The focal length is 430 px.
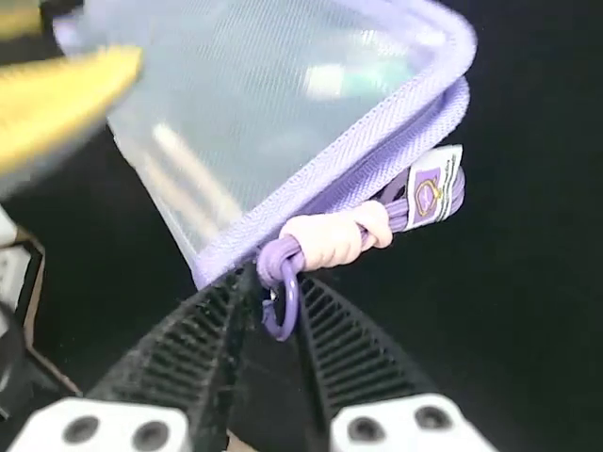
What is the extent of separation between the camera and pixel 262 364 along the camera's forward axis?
284mm

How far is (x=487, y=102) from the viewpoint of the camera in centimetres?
28.7

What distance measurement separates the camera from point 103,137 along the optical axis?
0.890 feet

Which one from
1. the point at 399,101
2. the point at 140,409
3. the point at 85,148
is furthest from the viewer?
the point at 85,148

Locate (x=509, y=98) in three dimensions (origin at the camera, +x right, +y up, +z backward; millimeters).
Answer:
(142, 83, -287)

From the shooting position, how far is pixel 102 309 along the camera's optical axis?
278 mm

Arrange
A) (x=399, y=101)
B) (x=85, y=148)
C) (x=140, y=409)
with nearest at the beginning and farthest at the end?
(x=140, y=409) < (x=399, y=101) < (x=85, y=148)

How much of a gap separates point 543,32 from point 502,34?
0.03 m

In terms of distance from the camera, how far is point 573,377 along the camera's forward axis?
0.30 m

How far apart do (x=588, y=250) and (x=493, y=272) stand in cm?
6.9

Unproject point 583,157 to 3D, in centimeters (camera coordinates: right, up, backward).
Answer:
(19.6, 4.4, -29.2)

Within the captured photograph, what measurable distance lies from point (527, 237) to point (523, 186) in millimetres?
35

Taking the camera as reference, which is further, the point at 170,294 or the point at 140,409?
the point at 170,294

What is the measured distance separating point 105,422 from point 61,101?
0.09 metres

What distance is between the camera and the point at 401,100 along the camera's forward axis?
139mm

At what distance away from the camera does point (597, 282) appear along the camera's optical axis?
0.30 metres

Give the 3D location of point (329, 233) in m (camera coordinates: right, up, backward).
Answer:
(0.010, -0.003, -0.127)

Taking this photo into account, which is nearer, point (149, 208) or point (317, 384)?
point (317, 384)

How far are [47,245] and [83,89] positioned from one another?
0.601 ft

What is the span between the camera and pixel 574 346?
29.8 cm

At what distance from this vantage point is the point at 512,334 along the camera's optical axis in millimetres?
295

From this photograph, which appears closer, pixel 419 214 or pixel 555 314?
pixel 419 214
